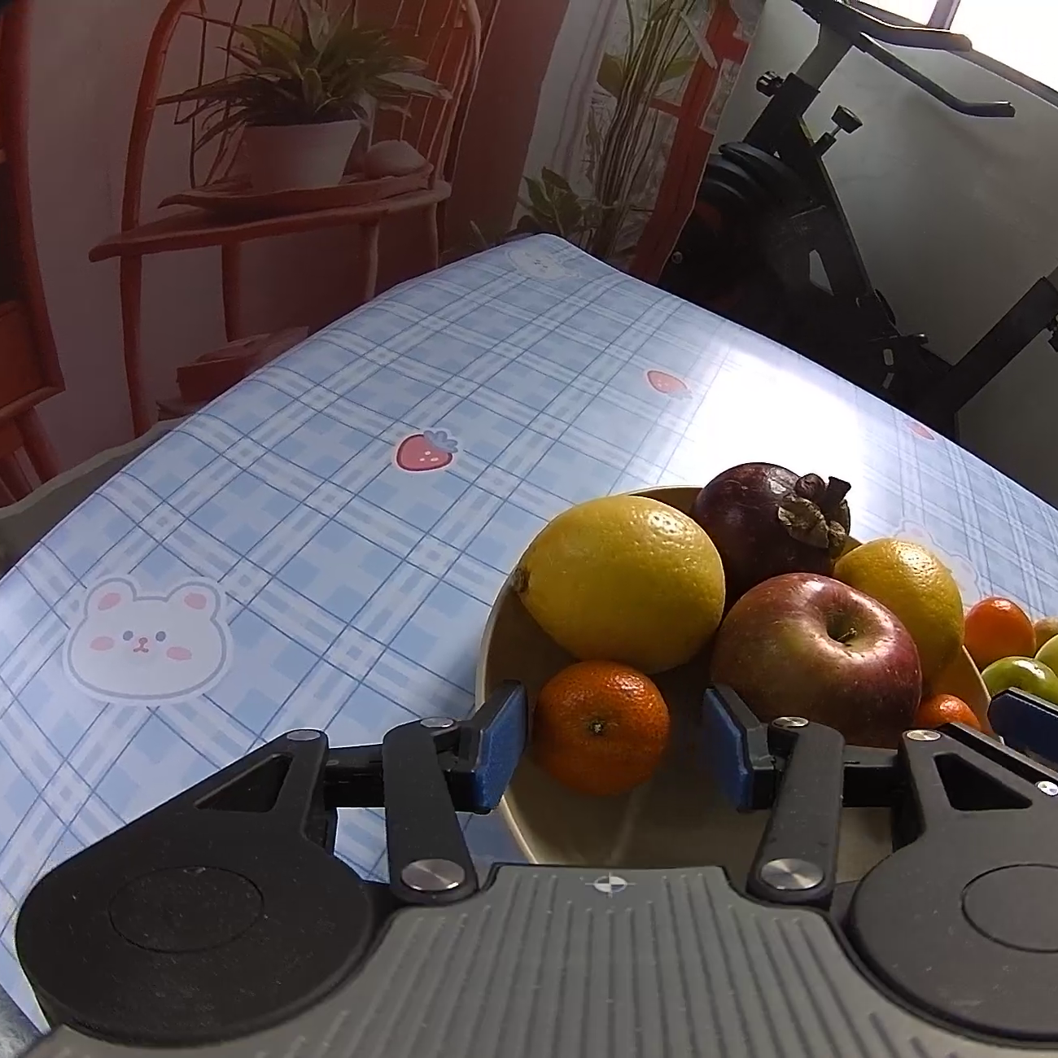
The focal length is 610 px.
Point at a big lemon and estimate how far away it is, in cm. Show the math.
Position in the image: (622, 578)
Endpoints: (557, 517), (697, 650)
Size in the image = sqrt((697 - 557)**2 + (650 - 517)**2) = 193 px
True size ~ 5.6 cm
Depth = focal length * true size / size in the image = 610 * 5.6 / 193 = 17.7 cm
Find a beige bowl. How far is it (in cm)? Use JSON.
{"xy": [675, 820], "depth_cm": 16.4}
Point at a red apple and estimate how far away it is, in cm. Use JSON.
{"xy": [802, 644], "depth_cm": 15.3}
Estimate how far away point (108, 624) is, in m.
0.151
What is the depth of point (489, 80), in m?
0.558
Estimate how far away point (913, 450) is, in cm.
38.7
